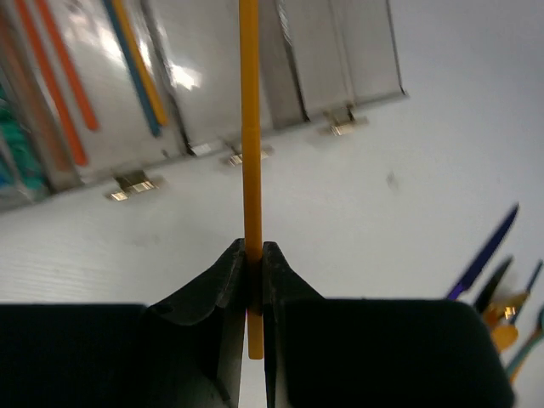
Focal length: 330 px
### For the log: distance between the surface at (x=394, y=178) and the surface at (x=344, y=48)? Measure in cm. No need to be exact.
13 centimetres

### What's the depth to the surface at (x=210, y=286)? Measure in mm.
91 millimetres

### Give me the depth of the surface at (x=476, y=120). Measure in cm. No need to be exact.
34 centimetres

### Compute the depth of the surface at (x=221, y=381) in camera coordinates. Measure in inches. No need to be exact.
4 inches

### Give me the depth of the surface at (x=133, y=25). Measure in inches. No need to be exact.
9 inches

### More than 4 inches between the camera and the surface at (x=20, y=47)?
Yes

